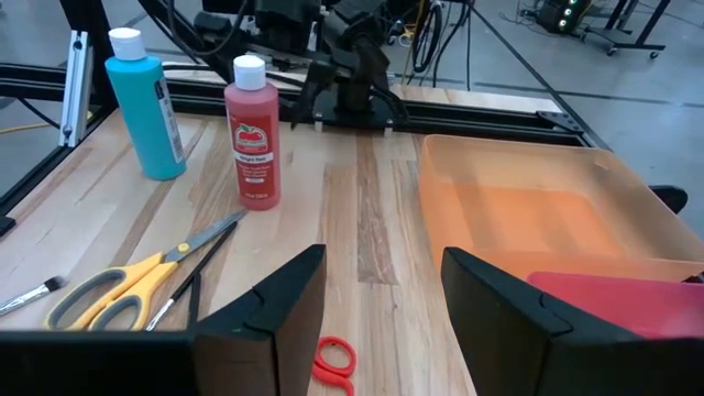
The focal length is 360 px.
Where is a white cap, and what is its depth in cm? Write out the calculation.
Position in the image: (125, 37)
Endpoints: (122, 28), (132, 59)
Size in the image = √((132 - 122)² + (59 - 28)²) = 33 px
Physical size ≈ 3.1 cm
Depth = focal length · physical size / size in the image = 360 · 3.1 / 33 = 33.8 cm
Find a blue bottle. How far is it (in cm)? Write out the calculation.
Position in the image: (135, 72)
Endpoints: (120, 27), (171, 179)
Size in the image = √((171 - 120)² + (179 - 27)²) = 160 px
Physical size ≈ 16.5 cm
Depth = focal length · physical size / size in the image = 360 · 16.5 / 160 = 37.1 cm
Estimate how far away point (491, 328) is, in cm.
7.4
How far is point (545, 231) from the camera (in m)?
0.432
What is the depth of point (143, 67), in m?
0.346
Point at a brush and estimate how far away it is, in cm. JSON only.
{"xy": [55, 284], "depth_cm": 30.9}
